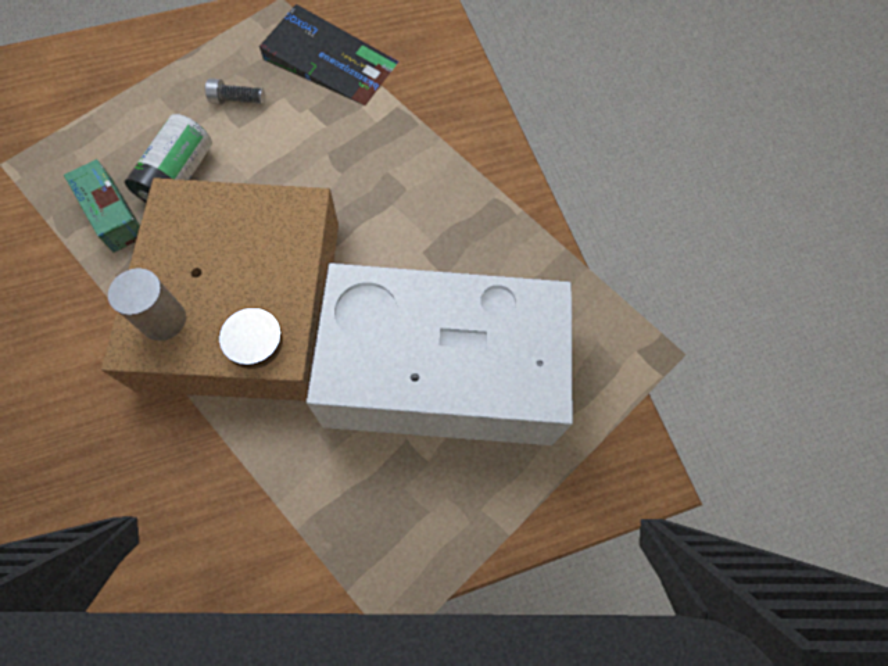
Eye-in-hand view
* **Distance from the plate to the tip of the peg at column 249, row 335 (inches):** 0.4
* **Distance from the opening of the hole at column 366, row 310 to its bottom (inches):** 0.2
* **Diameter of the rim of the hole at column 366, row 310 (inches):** 1.4
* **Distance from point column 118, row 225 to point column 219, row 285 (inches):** 3.9
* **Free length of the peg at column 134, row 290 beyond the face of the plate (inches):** 1.5
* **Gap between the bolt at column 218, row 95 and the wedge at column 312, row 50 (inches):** 1.3
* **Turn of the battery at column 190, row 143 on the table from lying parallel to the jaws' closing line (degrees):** 69
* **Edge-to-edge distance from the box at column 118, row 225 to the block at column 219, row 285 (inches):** 0.7
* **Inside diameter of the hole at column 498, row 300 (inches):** 0.8
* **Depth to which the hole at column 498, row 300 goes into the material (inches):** 0.2
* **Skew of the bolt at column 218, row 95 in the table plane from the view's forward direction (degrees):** 88
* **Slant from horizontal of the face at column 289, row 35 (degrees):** 8
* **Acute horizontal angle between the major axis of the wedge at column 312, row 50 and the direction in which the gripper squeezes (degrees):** 28
